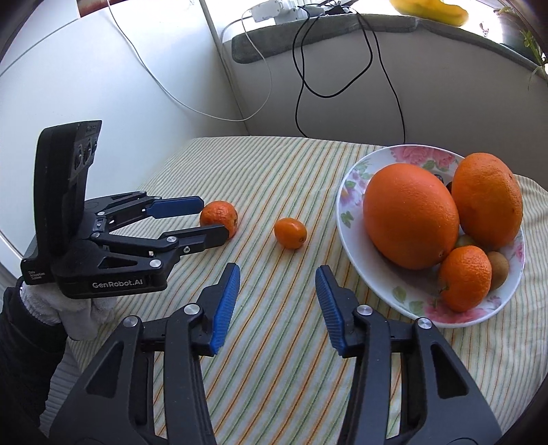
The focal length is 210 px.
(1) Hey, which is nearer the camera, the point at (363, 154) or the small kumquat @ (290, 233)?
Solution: small kumquat @ (290, 233)
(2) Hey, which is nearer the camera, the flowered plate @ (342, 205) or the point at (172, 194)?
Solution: flowered plate @ (342, 205)
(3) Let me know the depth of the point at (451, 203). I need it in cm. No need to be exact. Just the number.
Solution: 9
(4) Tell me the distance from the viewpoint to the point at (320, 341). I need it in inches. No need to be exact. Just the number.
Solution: 5
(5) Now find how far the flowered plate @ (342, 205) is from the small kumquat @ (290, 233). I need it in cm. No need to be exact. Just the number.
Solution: 5
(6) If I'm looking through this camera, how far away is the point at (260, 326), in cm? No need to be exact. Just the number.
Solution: 14
